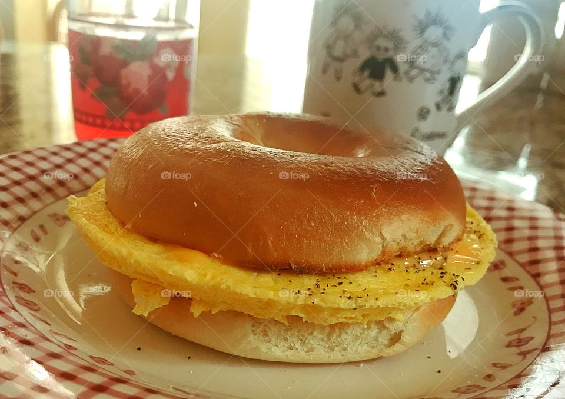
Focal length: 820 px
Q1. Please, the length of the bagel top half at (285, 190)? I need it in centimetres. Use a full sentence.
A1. End to end, the bagel top half at (285, 190) spans about 10.4 centimetres.

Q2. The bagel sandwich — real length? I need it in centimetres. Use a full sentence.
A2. Lengthwise, the bagel sandwich comes in at around 12.3 centimetres.

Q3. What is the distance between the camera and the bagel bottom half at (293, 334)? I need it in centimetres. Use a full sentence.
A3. The z-distance from the camera to the bagel bottom half at (293, 334) is 23.6 centimetres.

